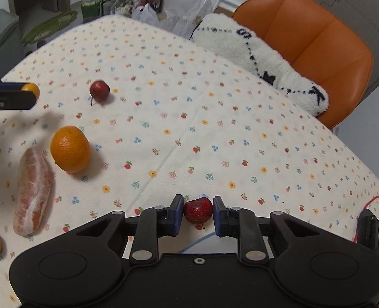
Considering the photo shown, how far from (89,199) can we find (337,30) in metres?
0.70

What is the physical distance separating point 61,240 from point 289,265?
0.08 m

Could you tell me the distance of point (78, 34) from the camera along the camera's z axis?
0.884 ft

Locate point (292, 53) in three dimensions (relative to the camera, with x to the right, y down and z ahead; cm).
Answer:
(32.3, -32.2, 49.3)

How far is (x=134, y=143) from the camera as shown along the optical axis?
0.20 metres

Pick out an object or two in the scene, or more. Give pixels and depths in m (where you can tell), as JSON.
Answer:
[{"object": "peeled pink citrus segment", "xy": [33, 193]}, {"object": "strawberry", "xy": [198, 210], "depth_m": 0.138}]

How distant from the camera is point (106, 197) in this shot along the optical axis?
0.540ft

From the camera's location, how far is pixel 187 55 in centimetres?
28.4

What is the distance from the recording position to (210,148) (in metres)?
0.21

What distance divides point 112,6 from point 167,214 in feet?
6.03

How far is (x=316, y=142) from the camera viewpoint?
0.848ft

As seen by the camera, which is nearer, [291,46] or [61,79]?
[61,79]

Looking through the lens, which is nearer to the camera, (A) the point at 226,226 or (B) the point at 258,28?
(A) the point at 226,226

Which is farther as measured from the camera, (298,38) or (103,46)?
(298,38)

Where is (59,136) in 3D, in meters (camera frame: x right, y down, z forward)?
(-0.114, -0.015, 0.142)

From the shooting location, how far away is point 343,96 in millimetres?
364

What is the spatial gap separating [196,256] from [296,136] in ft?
0.84

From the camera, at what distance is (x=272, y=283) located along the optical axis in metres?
0.04
